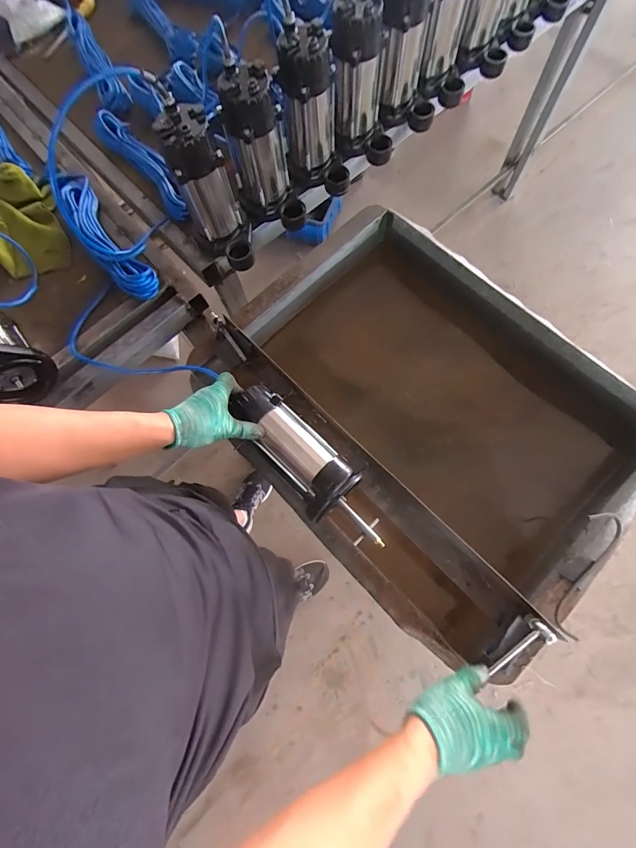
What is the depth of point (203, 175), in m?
0.623
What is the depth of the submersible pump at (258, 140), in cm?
70.7
